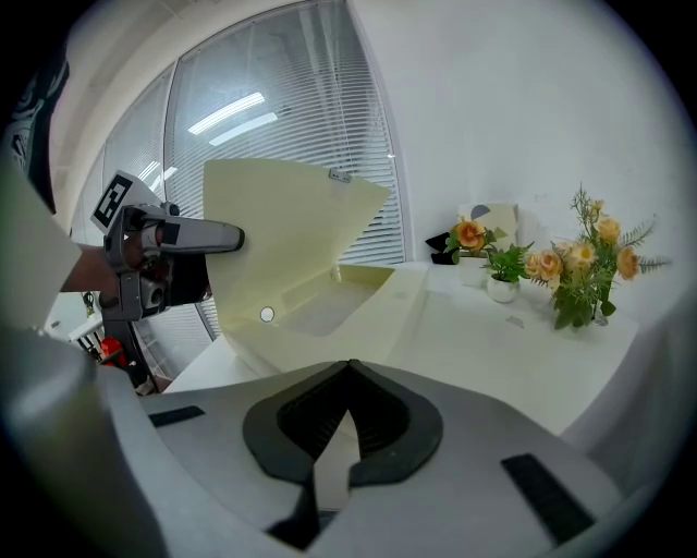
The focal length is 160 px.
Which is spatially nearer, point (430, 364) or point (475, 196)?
point (430, 364)

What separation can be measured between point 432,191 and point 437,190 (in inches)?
0.73

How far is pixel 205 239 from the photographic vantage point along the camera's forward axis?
10.9 cm

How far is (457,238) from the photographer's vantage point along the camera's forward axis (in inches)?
11.70

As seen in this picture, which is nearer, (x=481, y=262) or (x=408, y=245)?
(x=481, y=262)

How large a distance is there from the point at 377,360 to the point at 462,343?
13.0cm

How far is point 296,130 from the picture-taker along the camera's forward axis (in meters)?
0.49

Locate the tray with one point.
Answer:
[328, 305]

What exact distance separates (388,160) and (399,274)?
0.48m

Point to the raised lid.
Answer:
(284, 222)

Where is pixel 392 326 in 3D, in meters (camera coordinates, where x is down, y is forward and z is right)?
(0.050, 0.165, 0.044)

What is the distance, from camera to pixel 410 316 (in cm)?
18.7

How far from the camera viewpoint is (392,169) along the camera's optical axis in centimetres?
52.8

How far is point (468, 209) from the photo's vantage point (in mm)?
370

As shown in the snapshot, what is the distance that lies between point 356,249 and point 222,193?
1.716 feet

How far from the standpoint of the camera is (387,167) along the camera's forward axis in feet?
1.75

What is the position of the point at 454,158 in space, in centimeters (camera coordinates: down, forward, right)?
(-45.2, 48.1, 39.5)

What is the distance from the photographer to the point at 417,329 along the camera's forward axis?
23.0 cm

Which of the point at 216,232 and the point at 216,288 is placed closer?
the point at 216,232
